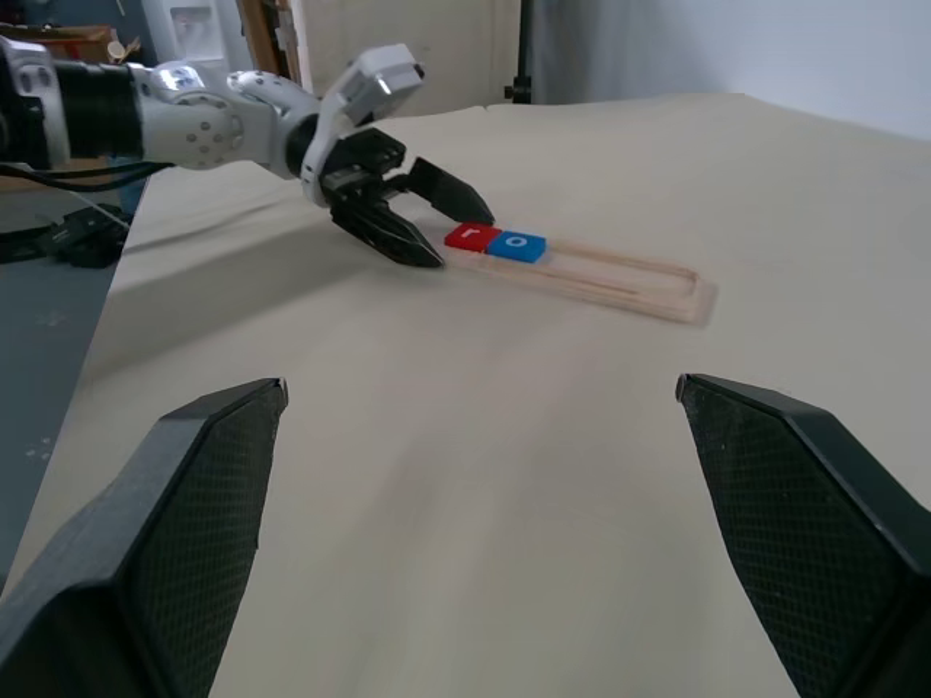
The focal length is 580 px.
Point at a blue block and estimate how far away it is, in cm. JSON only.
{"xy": [512, 246], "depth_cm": 37.7}
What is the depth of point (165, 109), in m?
0.35
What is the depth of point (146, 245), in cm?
43.2
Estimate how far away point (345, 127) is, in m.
0.36
